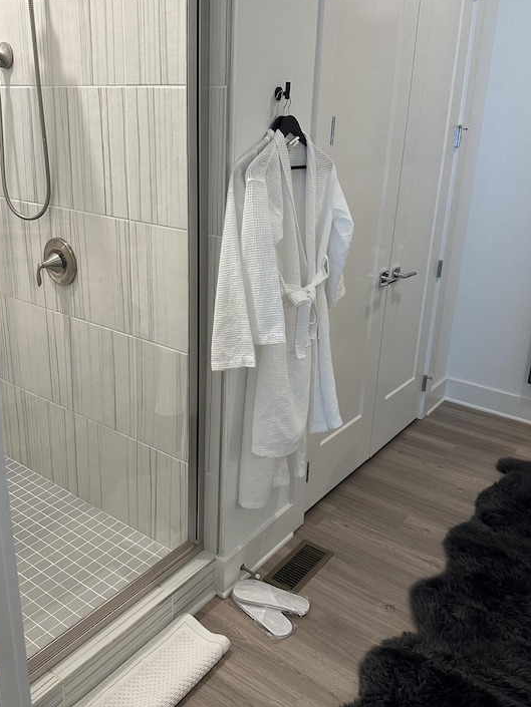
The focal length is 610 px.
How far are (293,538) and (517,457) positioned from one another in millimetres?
1311

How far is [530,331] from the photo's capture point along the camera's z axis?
3.25m

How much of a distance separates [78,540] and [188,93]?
1.51 metres

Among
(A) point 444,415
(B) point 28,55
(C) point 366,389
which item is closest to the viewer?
(B) point 28,55

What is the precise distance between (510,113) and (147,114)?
2.16 m

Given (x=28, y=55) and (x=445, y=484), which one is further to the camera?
(x=445, y=484)

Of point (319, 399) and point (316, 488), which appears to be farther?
point (316, 488)

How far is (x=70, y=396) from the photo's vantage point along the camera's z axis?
220 centimetres

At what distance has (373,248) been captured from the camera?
2441 mm

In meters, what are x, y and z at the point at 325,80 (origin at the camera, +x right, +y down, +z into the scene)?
(0.19, -0.85, 1.86)

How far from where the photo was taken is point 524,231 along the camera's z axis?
3.14m

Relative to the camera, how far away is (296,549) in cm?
226

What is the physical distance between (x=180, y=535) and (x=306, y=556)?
0.50m

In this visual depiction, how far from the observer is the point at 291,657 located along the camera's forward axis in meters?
1.82

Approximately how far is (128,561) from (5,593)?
3.44 feet

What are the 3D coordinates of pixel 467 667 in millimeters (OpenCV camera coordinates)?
(562, 873, 1735)

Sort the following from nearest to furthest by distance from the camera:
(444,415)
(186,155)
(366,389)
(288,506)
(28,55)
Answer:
(186,155) < (28,55) < (288,506) < (366,389) < (444,415)

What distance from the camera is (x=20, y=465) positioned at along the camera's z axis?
2451mm

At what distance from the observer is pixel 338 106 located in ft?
6.51

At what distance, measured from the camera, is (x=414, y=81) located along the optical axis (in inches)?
94.2

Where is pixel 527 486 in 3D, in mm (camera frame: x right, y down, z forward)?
(1122, 571, 2629)

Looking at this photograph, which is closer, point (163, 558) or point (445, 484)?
point (163, 558)

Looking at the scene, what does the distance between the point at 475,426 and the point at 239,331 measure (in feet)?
6.92
